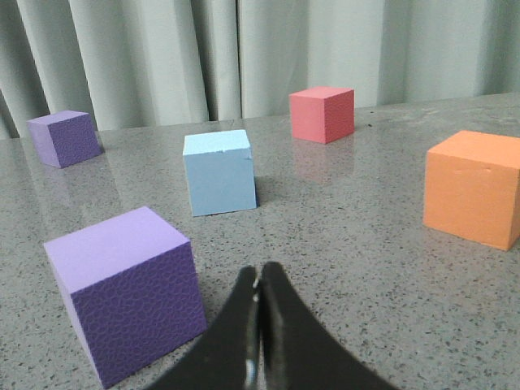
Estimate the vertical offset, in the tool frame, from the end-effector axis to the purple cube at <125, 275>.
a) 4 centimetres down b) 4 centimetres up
a)
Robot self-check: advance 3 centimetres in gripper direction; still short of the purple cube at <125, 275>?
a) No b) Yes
b)
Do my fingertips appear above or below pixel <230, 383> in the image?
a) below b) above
b)
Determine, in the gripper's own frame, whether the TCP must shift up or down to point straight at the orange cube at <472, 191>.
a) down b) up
a)
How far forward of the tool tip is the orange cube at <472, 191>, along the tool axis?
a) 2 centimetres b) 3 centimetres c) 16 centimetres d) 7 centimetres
c)
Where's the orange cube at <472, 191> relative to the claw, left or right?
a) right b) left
a)
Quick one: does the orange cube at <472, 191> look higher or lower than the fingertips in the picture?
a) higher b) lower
a)
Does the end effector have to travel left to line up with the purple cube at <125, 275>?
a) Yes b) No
a)
